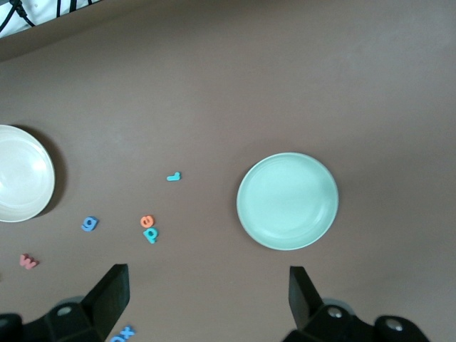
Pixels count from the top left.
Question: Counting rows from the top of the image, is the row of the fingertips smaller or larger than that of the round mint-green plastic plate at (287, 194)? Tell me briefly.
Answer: The row number is larger for the fingertips.

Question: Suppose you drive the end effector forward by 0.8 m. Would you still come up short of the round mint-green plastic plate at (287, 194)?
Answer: No

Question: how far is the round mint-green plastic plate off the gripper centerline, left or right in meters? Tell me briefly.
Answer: Should be 0.132 m to the right.

